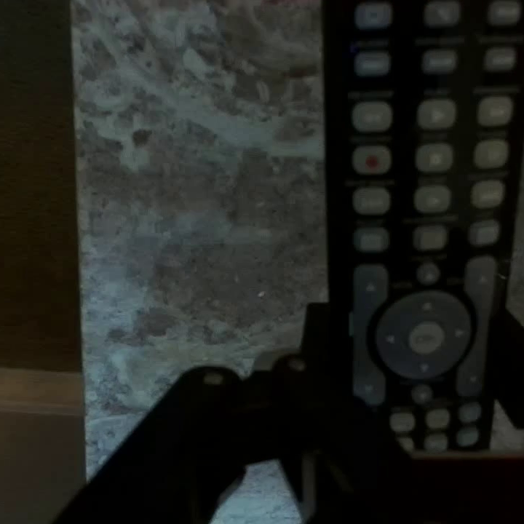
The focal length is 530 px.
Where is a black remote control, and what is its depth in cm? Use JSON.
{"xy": [428, 60], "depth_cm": 11.4}
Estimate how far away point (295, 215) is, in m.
0.19
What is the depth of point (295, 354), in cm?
12.8
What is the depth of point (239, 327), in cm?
21.1
